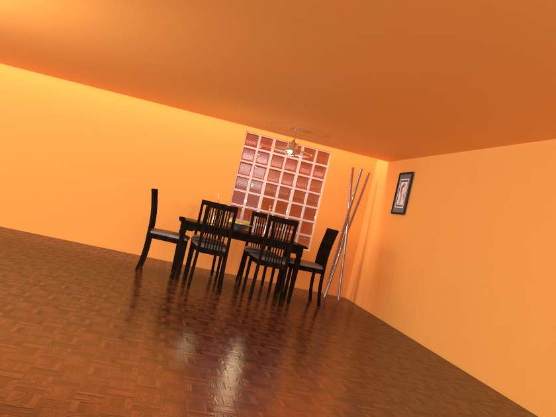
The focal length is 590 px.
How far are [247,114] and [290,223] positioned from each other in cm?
119

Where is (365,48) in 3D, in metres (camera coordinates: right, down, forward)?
(0.43, -0.79, 2.91)

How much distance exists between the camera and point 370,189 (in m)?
7.29

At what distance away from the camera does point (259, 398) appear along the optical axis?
2.62 metres

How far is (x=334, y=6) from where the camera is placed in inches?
96.6

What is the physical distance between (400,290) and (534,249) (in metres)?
2.05

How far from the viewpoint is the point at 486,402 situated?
3.52 meters

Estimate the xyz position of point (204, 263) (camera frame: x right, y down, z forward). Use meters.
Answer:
(-0.87, 0.66, 6.97)

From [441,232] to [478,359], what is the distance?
132 cm

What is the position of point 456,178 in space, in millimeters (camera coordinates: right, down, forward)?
(1558, -263, 5133)

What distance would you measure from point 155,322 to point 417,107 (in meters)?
2.19

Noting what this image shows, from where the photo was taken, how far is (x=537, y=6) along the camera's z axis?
2.03 m

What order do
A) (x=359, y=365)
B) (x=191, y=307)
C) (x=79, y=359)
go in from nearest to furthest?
(x=79, y=359), (x=359, y=365), (x=191, y=307)

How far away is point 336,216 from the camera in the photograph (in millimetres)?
7236

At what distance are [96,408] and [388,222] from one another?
15.7 feet

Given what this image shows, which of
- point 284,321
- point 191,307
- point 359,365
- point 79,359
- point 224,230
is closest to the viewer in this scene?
point 79,359

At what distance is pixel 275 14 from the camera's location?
8.88 feet

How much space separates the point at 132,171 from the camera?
22.3 ft

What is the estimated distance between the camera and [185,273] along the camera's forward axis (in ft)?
19.8

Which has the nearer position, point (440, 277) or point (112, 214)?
point (440, 277)

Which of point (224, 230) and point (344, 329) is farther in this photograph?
point (224, 230)

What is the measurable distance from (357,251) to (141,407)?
530cm

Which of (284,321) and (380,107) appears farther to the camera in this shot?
(284,321)
